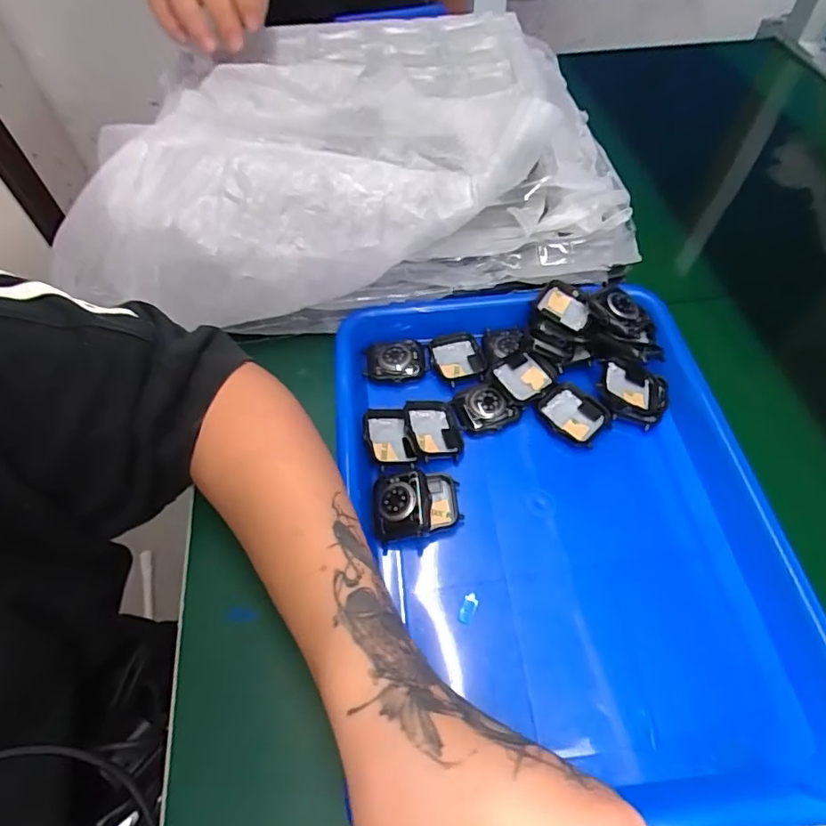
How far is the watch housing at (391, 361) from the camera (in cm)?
40.9
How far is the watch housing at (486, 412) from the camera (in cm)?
36.7
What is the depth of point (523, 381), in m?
0.37
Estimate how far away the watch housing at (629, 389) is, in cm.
36.8
